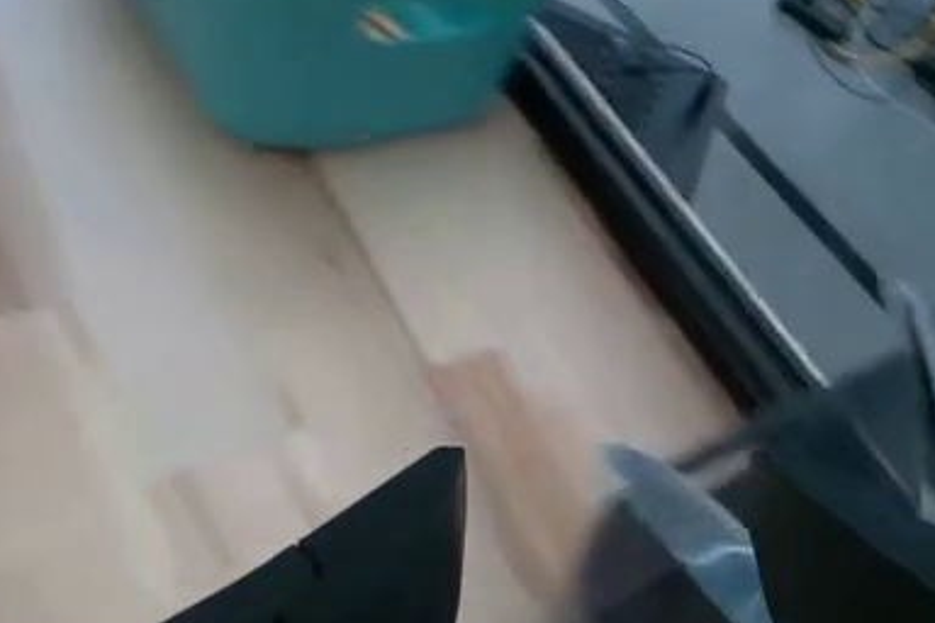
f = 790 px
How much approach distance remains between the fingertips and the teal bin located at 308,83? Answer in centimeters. 17.5cm
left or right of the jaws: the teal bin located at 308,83 left
